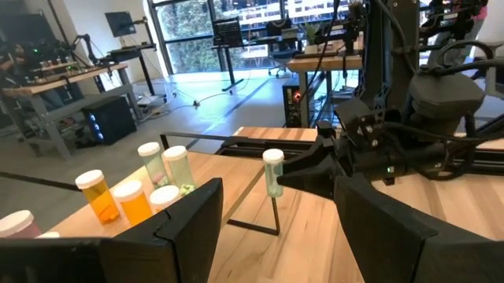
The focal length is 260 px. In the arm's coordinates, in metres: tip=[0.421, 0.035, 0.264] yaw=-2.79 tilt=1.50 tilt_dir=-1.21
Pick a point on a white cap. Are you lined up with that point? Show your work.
White cap: at (18, 220)
Spot straight below the gripper: below the picture
Error right in the picture ≈ -0.238 m
Error up in the picture ≈ 0.093 m
Picture right, in the arm's axes = (cos(yaw), sin(yaw)) = (cos(-2.79), sin(-2.79)) = (-0.939, -0.344)
Picture up, in the arm's axes = (-sin(yaw), cos(yaw)) = (0.344, -0.939)
Move = error right · picture right + error up · picture up = -0.238 · (-0.939, -0.344) + 0.093 · (0.344, -0.939) = (0.255, -0.005) m
New position = tip + move = (0.421, 0.035) + (0.255, -0.005) = (0.676, 0.030) m
Distance to move = √(0.255² + (-0.005)²) = 0.255 m
Lined up (within 0.02 m)? 0.255 ≥ 0.02, so no
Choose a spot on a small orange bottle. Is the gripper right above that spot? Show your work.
Small orange bottle: at (90, 181)
Spot straight below the gripper: below the picture
Error right in the picture ≈ -0.201 m
Error up in the picture ≈ 0.146 m
Picture right, in the arm's axes = (cos(yaw), sin(yaw)) = (cos(-2.79), sin(-2.79)) = (-0.939, -0.344)
Picture up, in the arm's axes = (-sin(yaw), cos(yaw)) = (0.344, -0.939)
Move = error right · picture right + error up · picture up = -0.201 · (-0.939, -0.344) + 0.146 · (0.344, -0.939) = (0.239, -0.068) m
New position = tip + move = (0.421, 0.035) + (0.239, -0.068) = (0.660, -0.033) m
Distance to move = √(0.239² + (-0.068)²) = 0.248 m
Lined up (within 0.02 m)? 0.248 ≥ 0.02, so no
